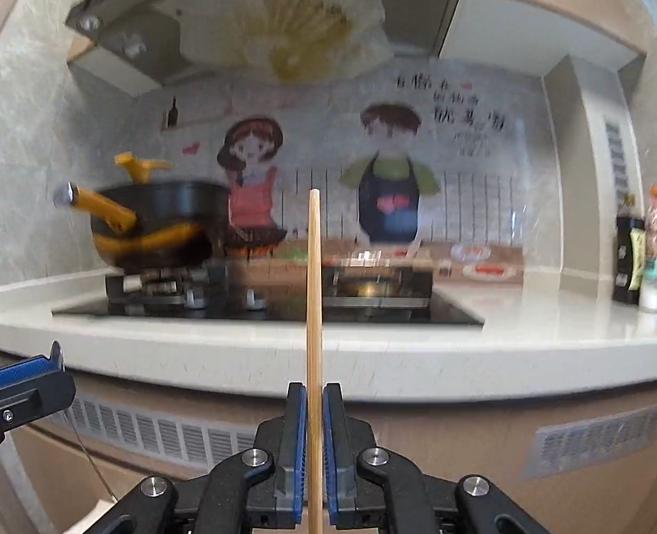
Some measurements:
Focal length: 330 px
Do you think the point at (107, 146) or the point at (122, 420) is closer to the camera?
The point at (122, 420)

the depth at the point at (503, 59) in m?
0.738 m

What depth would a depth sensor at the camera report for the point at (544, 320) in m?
0.376 m

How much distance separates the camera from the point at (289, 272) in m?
0.880 m

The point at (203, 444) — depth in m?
0.335 m

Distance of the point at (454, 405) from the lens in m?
0.303 m

